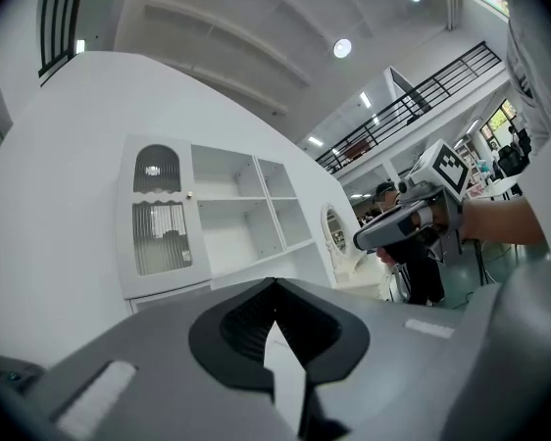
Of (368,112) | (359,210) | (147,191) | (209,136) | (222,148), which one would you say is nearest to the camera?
(147,191)

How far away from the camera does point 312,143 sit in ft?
17.43

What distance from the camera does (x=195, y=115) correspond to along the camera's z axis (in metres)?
0.95

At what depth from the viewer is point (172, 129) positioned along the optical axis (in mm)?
776

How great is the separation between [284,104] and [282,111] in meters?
0.24

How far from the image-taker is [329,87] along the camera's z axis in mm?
3426

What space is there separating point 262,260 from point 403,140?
4.14m

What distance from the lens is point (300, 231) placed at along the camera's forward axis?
1013 millimetres

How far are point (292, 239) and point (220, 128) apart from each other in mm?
1098

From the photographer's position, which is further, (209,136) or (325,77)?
(325,77)

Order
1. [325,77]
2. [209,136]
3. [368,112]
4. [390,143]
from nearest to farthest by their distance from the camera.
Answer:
[209,136] < [390,143] < [325,77] < [368,112]

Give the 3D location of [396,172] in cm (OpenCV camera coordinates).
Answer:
(295.6, -110.7, 291.5)

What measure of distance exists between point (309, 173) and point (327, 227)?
0.76m

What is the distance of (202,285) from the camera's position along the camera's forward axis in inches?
18.26

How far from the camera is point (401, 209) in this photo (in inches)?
6.85

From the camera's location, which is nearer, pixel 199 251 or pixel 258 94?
pixel 199 251

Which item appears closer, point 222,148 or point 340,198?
point 222,148

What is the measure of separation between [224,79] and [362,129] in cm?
420.6

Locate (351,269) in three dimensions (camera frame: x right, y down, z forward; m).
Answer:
(0.751, 0.499, 1.356)

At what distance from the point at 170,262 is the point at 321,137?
613.4cm

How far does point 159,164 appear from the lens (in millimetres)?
480

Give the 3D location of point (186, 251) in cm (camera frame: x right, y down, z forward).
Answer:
(-30.6, 11.1, 46.4)

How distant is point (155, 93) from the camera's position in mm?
737
